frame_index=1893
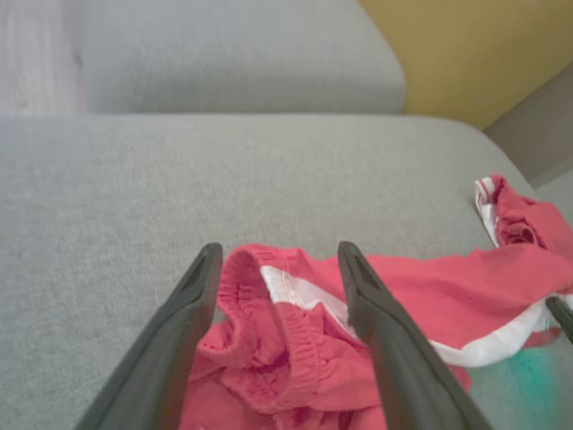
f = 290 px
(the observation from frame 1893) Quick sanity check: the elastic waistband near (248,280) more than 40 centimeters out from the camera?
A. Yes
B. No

B.

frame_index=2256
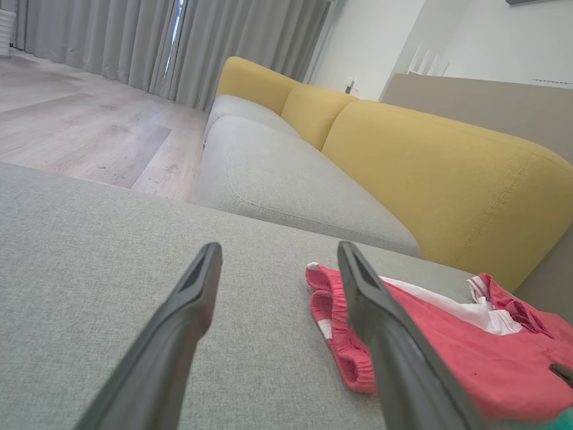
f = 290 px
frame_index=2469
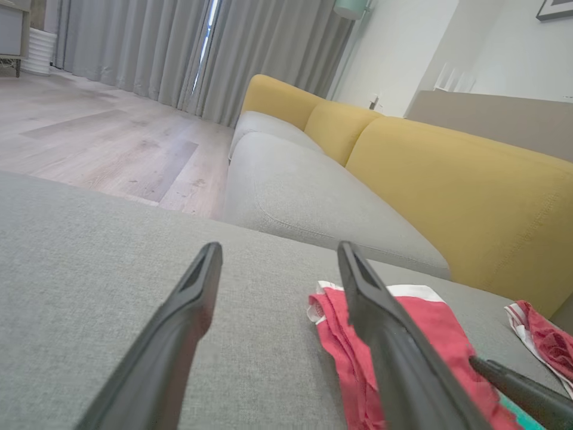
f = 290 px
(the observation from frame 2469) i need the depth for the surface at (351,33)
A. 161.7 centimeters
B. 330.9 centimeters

B.

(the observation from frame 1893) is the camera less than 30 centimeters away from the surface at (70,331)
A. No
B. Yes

B.

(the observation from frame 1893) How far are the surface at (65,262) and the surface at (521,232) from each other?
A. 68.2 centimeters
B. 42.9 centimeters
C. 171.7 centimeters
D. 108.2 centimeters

B.

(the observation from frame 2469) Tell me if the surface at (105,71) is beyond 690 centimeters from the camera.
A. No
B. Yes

A.

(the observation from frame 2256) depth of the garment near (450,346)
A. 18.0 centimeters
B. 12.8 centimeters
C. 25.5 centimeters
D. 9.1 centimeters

C.

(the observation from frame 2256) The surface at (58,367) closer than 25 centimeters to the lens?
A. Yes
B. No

A.

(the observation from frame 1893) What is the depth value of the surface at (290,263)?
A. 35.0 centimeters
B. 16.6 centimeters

B.

